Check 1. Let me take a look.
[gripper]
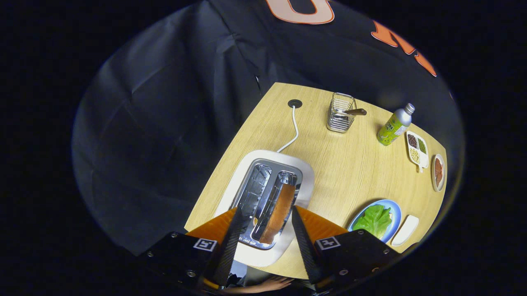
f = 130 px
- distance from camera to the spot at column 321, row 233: 0.081 meters
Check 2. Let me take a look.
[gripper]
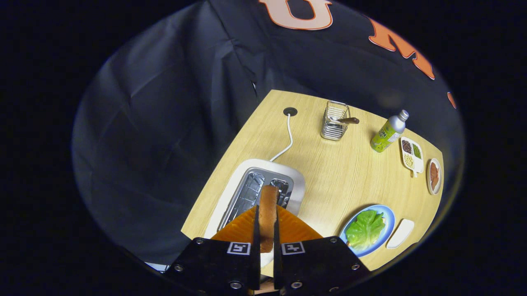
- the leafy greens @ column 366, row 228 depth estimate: 0.221 meters
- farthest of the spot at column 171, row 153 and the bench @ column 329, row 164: The spot at column 171, row 153
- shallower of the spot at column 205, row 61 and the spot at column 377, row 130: The spot at column 377, row 130
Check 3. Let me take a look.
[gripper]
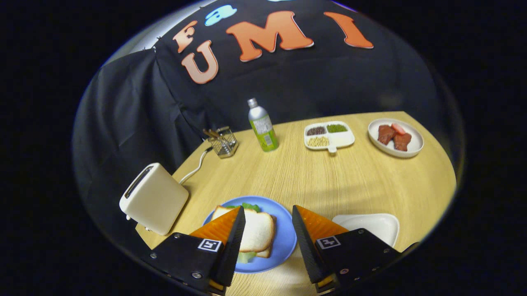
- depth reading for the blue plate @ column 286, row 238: 0.191 meters
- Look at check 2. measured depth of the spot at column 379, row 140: 0.326 meters
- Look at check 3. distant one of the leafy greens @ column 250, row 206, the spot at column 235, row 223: The leafy greens @ column 250, row 206
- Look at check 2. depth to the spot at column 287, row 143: 0.445 meters
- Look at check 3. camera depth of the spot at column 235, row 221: 0.106 meters
